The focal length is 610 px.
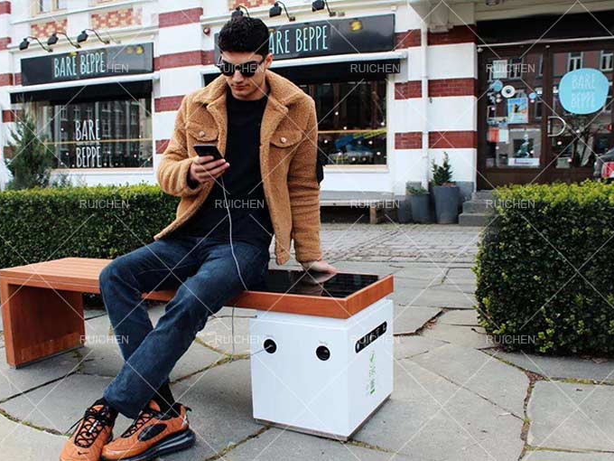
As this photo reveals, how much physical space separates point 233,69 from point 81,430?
1682mm

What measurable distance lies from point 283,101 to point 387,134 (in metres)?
9.11

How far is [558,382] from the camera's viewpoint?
3234 mm

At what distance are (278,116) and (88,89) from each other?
12.4m

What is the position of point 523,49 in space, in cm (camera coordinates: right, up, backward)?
(381, 319, -1097)

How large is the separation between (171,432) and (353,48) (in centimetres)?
1011

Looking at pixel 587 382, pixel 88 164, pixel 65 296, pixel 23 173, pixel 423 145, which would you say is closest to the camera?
pixel 587 382

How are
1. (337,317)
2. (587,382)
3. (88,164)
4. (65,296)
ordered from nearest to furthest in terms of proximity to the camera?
(337,317), (587,382), (65,296), (88,164)

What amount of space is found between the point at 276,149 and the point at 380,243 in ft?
19.7

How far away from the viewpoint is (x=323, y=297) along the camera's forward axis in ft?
8.38

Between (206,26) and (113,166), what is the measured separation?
161 inches

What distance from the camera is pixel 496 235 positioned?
12.0ft

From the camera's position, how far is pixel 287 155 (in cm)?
296

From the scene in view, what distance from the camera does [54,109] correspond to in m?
15.1

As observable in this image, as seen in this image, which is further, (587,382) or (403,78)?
(403,78)

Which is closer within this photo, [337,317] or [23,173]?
[337,317]

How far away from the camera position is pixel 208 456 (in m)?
2.51

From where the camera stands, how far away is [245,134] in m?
2.96

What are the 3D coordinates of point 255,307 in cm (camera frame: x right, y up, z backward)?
(-23, -34, -272)

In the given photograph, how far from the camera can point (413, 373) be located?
3435 mm

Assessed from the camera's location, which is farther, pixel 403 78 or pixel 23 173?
pixel 403 78

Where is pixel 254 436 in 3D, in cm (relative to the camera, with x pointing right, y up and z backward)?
(-23, -90, -268)

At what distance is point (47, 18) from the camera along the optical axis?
47.4 ft
